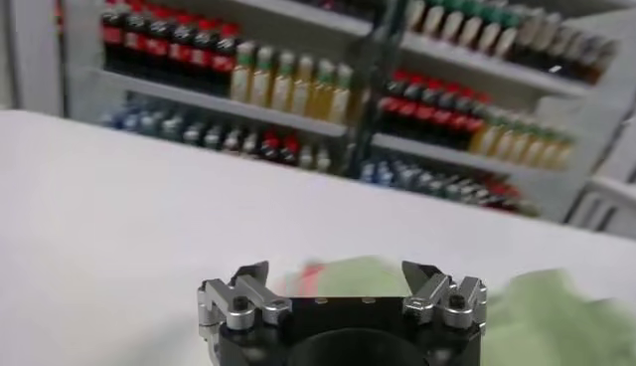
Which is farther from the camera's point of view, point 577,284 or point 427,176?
point 427,176

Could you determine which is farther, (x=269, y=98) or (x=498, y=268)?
(x=269, y=98)

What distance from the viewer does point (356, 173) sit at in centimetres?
119.7

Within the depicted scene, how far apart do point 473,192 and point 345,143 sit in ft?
2.090

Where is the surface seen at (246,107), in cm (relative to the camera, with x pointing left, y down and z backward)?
(25.1, -28.2, -115.1)

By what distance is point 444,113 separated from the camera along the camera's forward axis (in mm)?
1264

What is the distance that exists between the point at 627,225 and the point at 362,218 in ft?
9.310

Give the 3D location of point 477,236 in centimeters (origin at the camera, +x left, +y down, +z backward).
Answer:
(-23.4, 7.0, -48.0)

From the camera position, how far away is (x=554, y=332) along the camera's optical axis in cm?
30.8

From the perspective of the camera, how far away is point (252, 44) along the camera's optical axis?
1.167m

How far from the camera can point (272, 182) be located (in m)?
0.471

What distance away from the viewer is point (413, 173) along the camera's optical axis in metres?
1.392

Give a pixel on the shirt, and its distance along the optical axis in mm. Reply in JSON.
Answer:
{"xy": [368, 276], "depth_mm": 322}

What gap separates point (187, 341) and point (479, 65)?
1332 mm

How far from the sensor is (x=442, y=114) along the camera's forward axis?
1.265 metres

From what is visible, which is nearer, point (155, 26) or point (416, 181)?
point (155, 26)

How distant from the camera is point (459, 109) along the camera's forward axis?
1271 mm

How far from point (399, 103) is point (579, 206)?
82.3 centimetres
